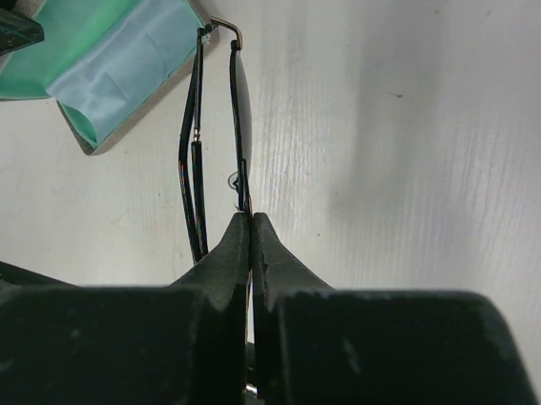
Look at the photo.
Input: Do you know how wide the pale blue cloth is?
Output: 5.8 cm
Input: How far does the pale blue cloth lie from the point of view of this shot?
Output: 28.7 cm
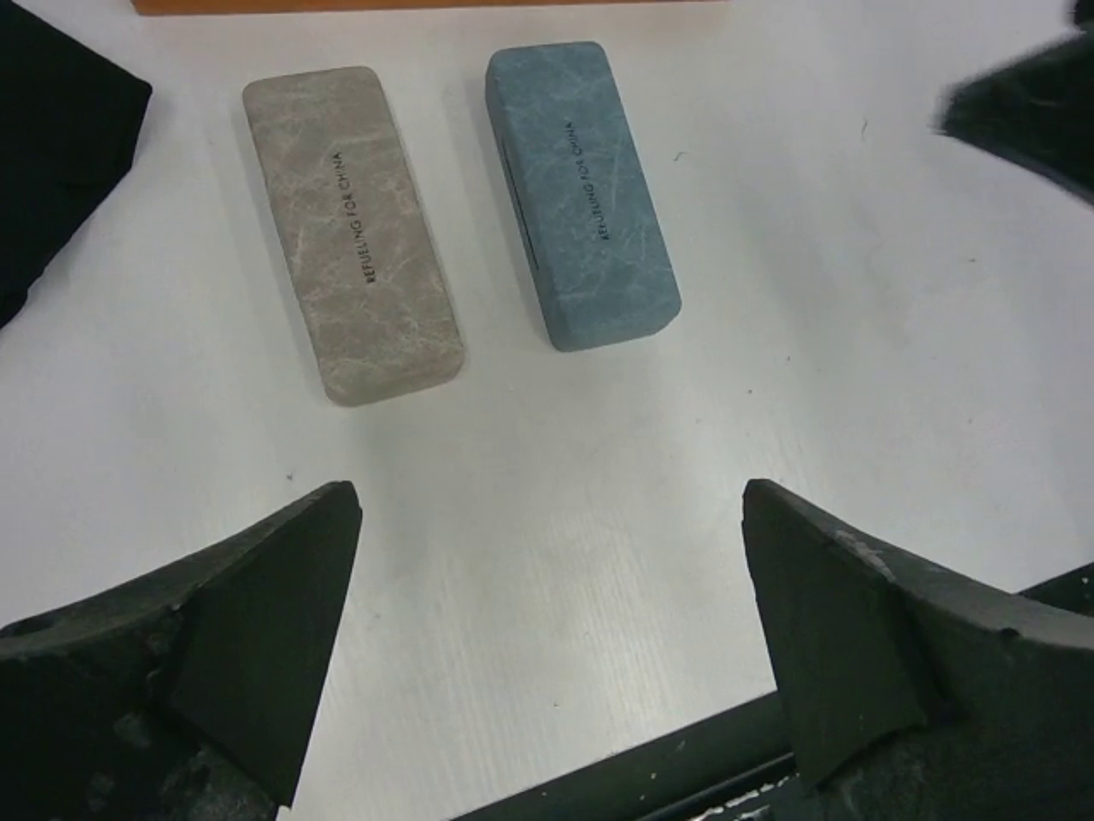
Input: Do you know how wide the grey oblong fabric case located at <344, 197> is?
Output: 6.6 cm
Input: How far does the grey oblong fabric case located at <344, 197> lie from the point of view of this shot?
Output: 31.1 cm
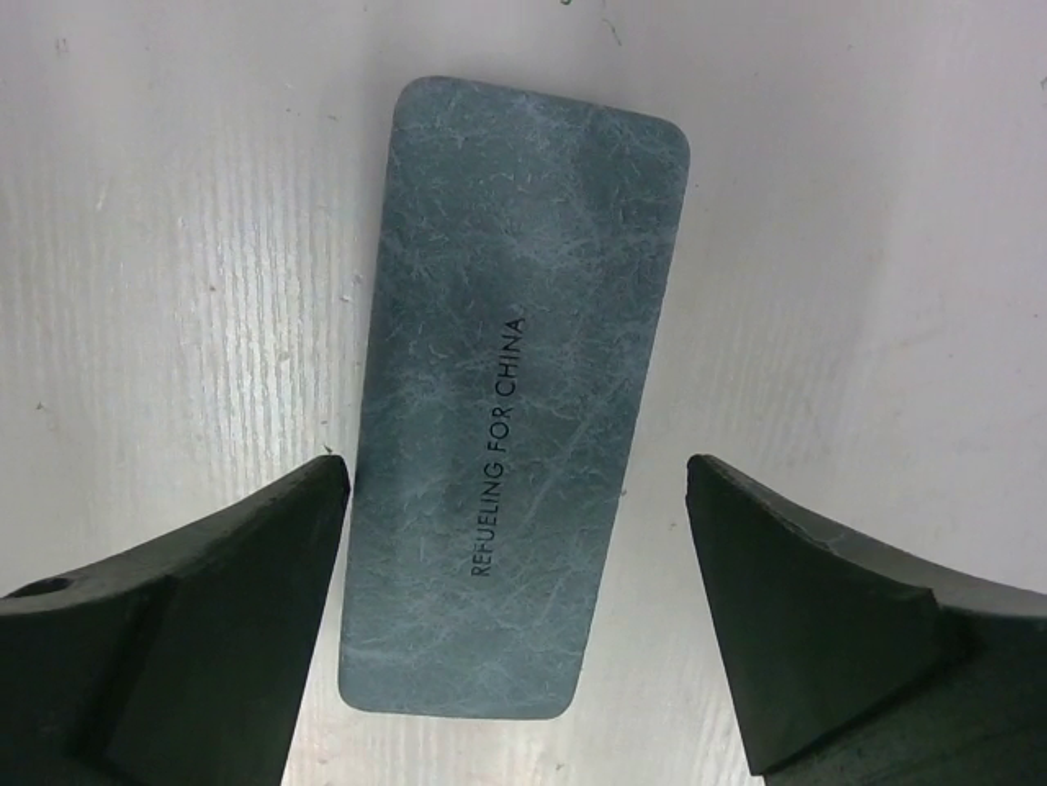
Input: How far does the mottled blue-grey case lie from the point of view of this shot?
Output: 13.8 cm
